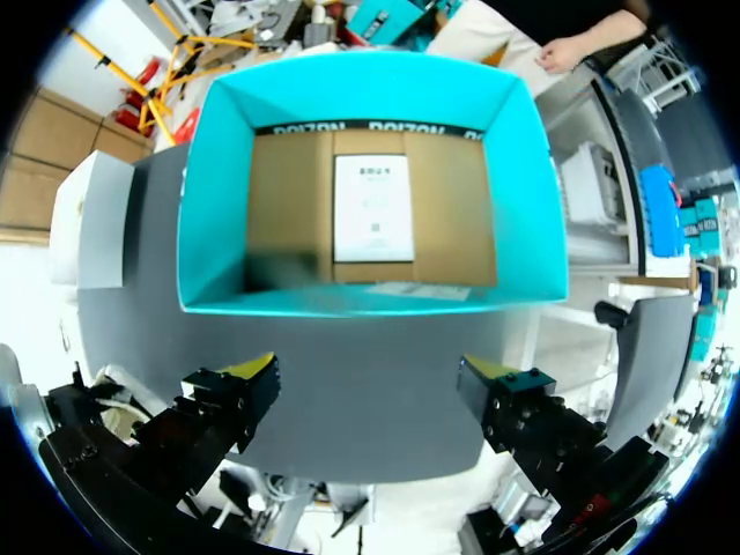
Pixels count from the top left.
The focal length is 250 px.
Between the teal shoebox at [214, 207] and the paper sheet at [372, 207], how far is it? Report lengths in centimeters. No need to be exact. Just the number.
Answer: 22
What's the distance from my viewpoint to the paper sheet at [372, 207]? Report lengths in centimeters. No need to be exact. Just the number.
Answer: 35
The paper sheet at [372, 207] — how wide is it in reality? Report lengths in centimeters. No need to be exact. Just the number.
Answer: 11
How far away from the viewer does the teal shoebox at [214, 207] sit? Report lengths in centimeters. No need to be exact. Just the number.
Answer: 25
